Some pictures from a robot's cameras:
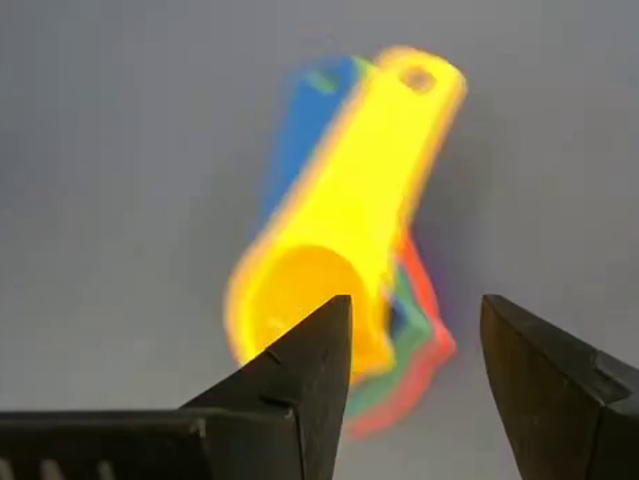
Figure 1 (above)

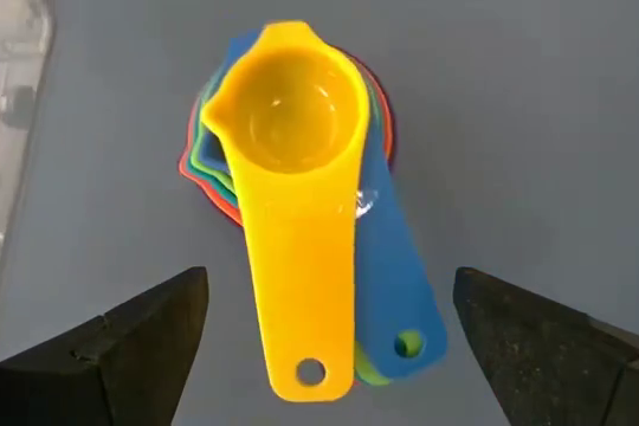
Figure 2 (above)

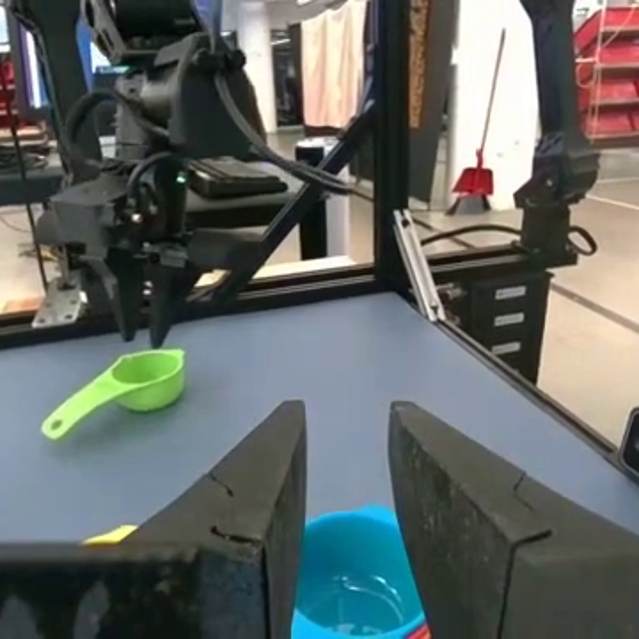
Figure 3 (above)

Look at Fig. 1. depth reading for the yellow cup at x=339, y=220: 140 mm
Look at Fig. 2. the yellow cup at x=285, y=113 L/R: left
